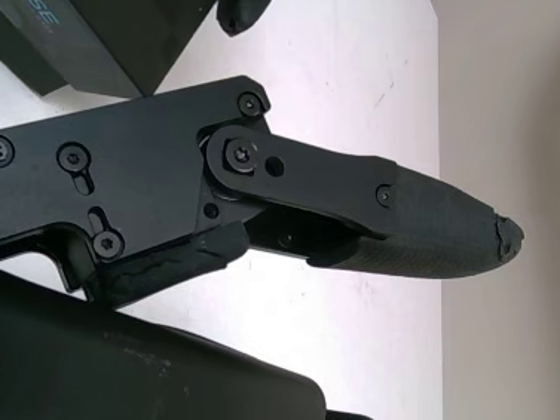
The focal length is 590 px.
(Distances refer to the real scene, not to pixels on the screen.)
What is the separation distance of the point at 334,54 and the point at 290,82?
106 mm

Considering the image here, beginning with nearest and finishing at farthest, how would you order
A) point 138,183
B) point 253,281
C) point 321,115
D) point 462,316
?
point 138,183 < point 253,281 < point 321,115 < point 462,316

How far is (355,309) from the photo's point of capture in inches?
17.26

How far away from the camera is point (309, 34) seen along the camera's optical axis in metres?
0.459

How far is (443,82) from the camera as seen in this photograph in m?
0.862

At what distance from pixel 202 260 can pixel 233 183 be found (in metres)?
0.012

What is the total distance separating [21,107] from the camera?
0.220 metres

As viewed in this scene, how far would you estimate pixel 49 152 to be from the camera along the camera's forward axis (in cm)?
7.4

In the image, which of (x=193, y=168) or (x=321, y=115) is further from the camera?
(x=321, y=115)

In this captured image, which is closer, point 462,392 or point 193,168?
point 193,168

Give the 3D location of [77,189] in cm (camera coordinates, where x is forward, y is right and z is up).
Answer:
(7.5, -2.6, 0.3)

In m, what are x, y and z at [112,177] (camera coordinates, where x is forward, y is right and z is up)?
(0.078, -0.022, 0.004)

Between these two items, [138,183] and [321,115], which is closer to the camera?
[138,183]

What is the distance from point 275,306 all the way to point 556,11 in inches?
28.51

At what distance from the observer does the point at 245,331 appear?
12.24 inches

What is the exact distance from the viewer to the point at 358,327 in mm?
439

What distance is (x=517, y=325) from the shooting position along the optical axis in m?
0.626

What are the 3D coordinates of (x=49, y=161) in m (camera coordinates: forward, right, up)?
(0.074, -0.029, 0.006)

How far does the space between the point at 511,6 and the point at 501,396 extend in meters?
0.590

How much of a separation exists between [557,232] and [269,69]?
0.439 m

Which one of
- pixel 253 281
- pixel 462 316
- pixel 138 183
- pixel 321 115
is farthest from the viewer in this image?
pixel 462 316

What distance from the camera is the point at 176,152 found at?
0.274 ft

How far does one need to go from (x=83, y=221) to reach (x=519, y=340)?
62.7cm
